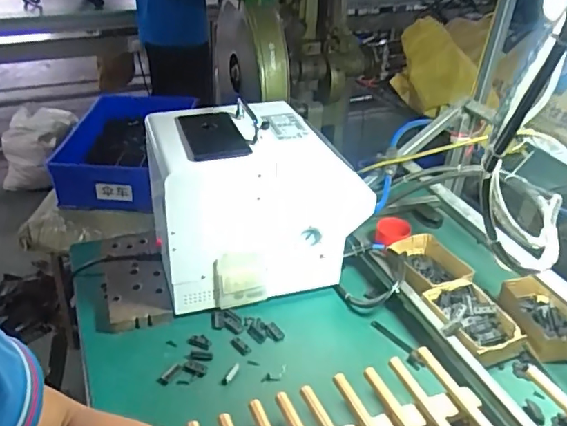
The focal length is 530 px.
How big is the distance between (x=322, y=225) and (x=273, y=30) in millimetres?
595

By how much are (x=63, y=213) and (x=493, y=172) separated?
1.37 m

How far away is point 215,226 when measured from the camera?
0.81m

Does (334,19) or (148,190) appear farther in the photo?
(148,190)

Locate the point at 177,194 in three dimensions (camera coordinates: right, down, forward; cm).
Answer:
(-15.4, -2.7, 76.2)

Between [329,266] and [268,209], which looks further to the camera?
[329,266]

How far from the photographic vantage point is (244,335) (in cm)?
87.2

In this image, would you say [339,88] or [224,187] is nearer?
[224,187]

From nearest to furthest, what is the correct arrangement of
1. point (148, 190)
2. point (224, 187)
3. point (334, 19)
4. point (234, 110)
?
1. point (224, 187)
2. point (234, 110)
3. point (334, 19)
4. point (148, 190)

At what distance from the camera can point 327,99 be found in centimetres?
152.2

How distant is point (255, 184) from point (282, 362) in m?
0.28

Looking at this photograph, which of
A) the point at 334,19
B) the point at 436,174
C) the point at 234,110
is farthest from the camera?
the point at 334,19

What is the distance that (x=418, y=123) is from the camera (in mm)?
1136

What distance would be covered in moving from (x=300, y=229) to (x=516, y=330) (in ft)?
1.18

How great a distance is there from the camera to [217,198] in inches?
30.78

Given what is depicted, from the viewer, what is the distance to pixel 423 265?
1.03 metres

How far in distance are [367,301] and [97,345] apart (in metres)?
0.47

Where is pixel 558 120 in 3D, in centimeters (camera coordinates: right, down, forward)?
(76.7, -25.9, 153.1)

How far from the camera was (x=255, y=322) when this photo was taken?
89.9 centimetres

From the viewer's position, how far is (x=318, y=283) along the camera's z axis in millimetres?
958

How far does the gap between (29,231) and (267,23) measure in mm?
889

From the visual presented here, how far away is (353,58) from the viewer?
1503mm

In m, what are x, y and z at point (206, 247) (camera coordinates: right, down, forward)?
(-0.120, 0.054, 0.822)
